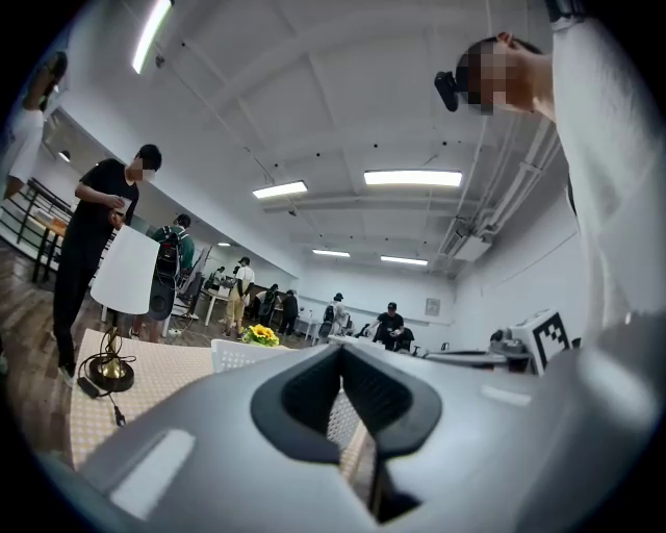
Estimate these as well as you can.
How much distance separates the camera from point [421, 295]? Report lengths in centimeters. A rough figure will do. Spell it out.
four hundred fifty-one centimetres

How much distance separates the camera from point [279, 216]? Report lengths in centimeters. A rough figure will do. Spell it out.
four hundred twenty-eight centimetres

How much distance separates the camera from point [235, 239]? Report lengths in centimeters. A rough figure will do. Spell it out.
three hundred forty-two centimetres

